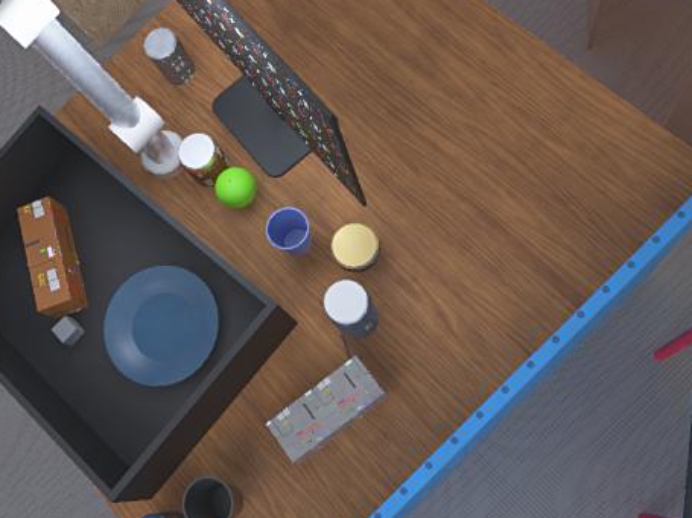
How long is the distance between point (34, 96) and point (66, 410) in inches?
57.04

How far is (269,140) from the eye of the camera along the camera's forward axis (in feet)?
4.972

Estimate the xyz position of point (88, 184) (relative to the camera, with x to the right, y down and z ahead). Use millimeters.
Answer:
(-512, -148, 1555)

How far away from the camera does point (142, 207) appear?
152.6 cm

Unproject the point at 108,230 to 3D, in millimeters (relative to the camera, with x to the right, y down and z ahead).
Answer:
(-461, -56, 1524)

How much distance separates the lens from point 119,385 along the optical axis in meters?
1.444

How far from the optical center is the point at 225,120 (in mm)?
1539

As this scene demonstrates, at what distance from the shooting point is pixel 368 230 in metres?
1.419

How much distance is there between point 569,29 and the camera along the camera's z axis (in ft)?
7.527

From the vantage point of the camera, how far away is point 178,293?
1.467m

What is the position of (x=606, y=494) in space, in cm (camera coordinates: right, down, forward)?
(59.7, 54.6, 199.4)

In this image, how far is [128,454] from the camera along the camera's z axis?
1410mm

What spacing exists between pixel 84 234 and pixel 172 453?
48.0 centimetres

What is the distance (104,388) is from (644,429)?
50.43 inches

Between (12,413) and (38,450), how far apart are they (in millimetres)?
136

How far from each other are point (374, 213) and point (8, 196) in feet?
2.313

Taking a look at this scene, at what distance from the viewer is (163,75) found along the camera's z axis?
1550 mm
